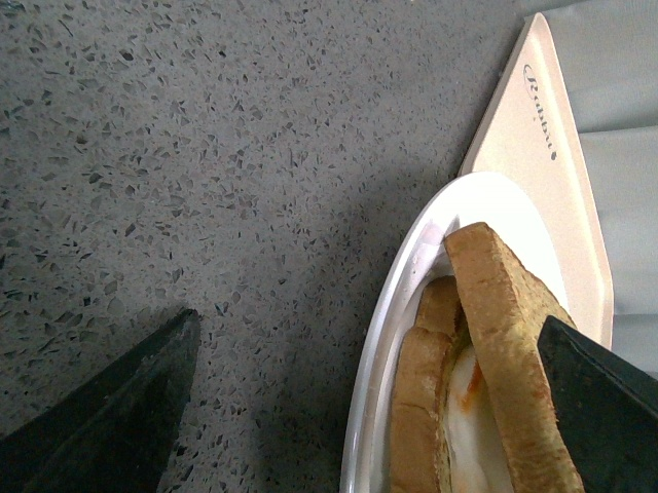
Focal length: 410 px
Operator: Which way and how far, horizontally and vertically, to line the fingers up with the plate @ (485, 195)? Use cm. Return JSON. Count left and down as positive.
Robot: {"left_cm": -5.5, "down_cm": -0.2}
